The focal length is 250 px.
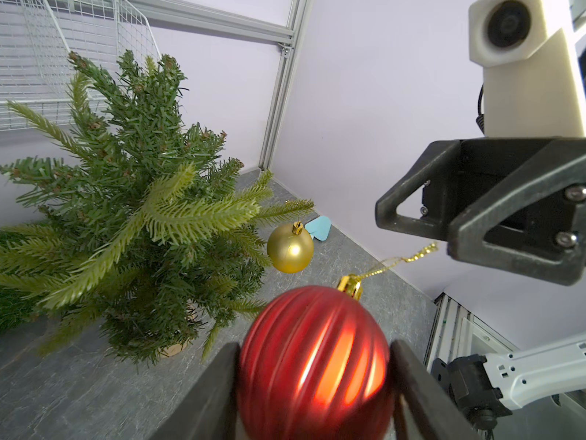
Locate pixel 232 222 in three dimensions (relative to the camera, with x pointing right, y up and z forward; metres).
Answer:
(-0.034, -0.001, 0.143)

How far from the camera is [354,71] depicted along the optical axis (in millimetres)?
646

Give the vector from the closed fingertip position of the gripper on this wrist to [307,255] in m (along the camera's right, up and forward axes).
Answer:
(0.013, 0.010, 0.202)

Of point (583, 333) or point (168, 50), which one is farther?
point (168, 50)

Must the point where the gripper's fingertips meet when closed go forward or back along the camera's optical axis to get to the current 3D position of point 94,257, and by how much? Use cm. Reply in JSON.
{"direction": "forward", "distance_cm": 6.9}

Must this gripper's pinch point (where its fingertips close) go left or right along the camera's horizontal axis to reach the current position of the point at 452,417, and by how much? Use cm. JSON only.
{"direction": "right", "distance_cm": 3.0}

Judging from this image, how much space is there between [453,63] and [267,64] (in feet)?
1.574

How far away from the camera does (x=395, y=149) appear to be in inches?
25.16

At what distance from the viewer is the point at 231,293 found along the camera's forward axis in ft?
0.982

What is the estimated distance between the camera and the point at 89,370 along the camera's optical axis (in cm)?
38.3

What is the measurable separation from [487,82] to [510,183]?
75 millimetres

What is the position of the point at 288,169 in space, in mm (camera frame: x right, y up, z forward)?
(-14, 169, 888)

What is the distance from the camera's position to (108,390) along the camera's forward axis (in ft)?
1.221

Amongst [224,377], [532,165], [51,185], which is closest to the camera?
[224,377]

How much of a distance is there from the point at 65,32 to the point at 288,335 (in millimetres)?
566

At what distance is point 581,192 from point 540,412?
74.4cm

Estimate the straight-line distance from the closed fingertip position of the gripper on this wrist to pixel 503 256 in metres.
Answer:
0.092

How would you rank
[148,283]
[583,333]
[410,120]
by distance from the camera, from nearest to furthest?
[148,283] < [583,333] < [410,120]

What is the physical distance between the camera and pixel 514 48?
11.1cm

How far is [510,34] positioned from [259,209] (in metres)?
0.147

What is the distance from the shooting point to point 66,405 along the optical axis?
35.2 centimetres

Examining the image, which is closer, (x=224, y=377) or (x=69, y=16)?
(x=224, y=377)

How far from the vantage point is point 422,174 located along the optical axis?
147 millimetres

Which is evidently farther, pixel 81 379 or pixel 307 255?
pixel 81 379

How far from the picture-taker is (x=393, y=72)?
589 millimetres

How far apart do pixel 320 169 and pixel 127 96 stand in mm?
640

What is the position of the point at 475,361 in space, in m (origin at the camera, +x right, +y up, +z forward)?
(0.303, -0.218, 0.390)
